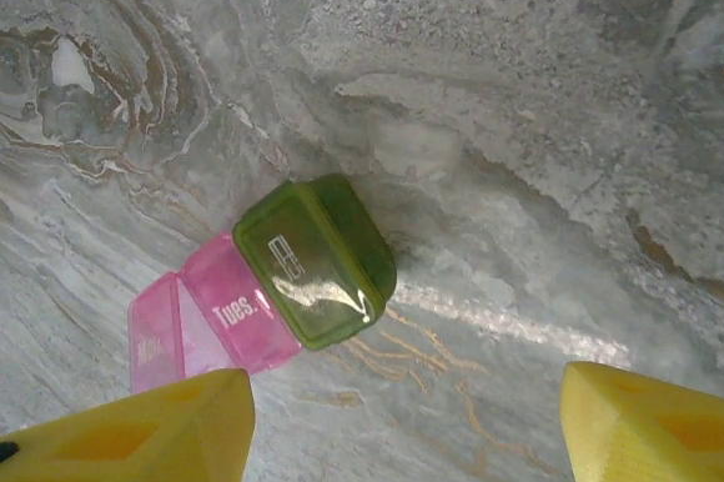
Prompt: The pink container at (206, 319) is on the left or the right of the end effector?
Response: left

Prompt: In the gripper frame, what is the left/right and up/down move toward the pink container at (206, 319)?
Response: left: 5.9 centimeters, down: 2.1 centimeters

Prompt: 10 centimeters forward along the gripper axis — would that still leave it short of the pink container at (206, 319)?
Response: no

